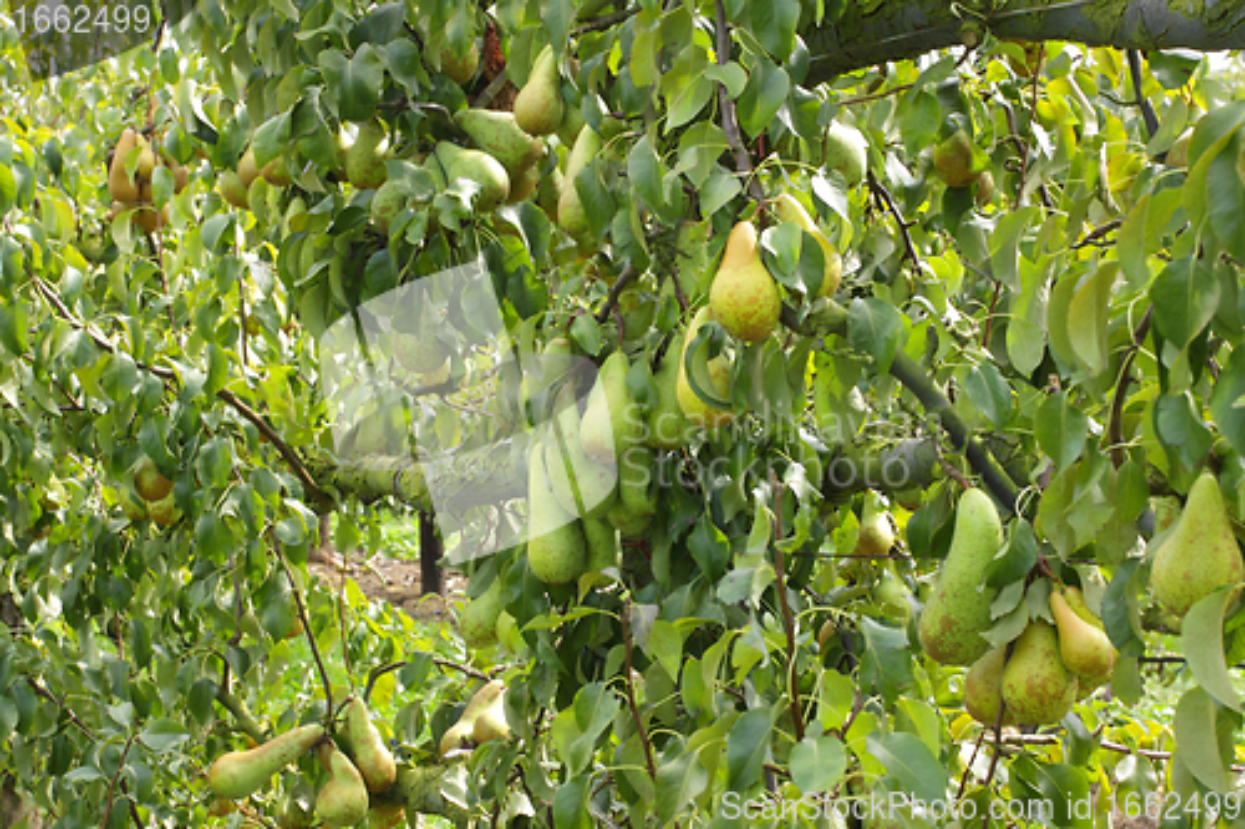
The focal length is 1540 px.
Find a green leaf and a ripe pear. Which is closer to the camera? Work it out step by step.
Green leaf: at (1201, 740), depth ≈ 98.2 cm
Ripe pear: at (964, 586), depth ≈ 124.1 cm
Comparison: 98.2 < 124.1
Closer: green leaf
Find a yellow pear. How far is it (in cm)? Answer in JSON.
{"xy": [745, 290], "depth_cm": 112.7}
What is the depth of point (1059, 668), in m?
1.200
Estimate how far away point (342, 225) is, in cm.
147.9
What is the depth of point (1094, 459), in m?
1.099
